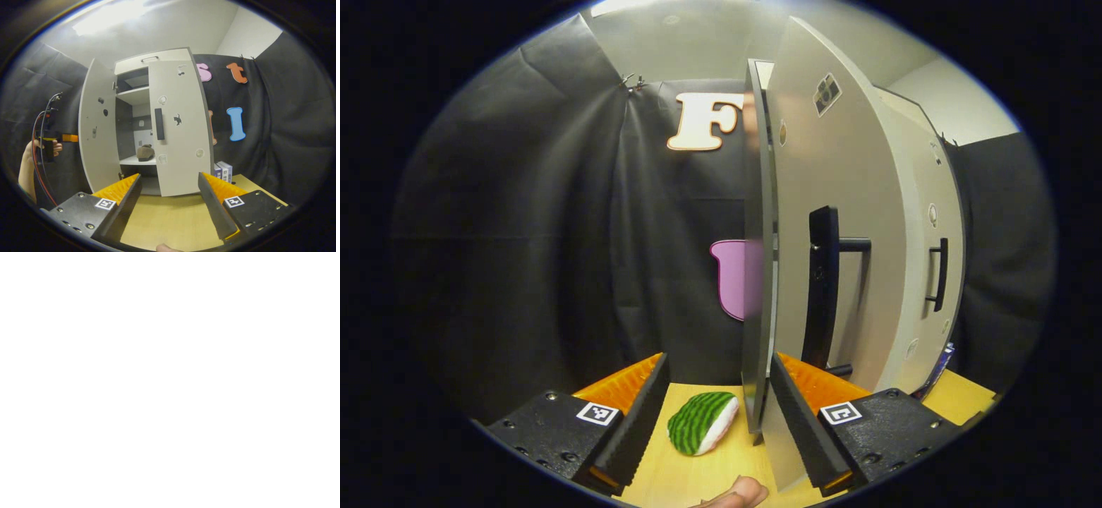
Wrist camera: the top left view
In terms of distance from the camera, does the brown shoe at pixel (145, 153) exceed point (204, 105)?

yes

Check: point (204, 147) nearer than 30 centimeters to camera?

no

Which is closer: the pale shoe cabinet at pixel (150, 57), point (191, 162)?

point (191, 162)

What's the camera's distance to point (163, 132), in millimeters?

456 millimeters

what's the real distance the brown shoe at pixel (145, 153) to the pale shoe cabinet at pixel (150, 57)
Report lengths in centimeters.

69 centimeters

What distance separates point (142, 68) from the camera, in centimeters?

62 centimeters

